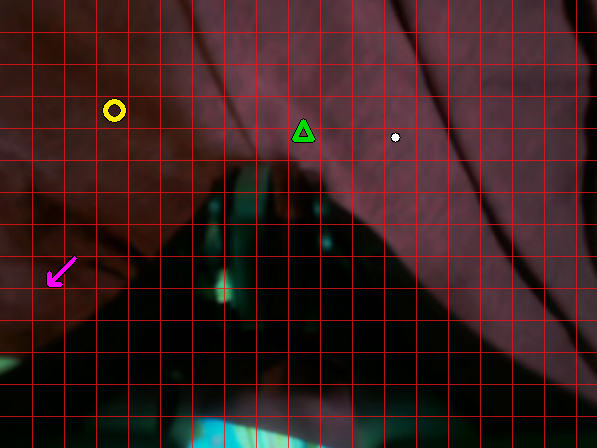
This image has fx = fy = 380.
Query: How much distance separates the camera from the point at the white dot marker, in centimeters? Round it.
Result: 12 cm
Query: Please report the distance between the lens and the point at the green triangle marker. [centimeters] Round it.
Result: 11 cm
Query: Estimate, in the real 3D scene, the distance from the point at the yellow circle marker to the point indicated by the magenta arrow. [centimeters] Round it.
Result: 5 cm
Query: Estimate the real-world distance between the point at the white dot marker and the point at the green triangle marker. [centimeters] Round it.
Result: 3 cm
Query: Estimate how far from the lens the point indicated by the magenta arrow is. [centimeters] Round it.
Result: 10 cm
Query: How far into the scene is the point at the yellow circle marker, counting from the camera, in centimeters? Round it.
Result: 10 cm
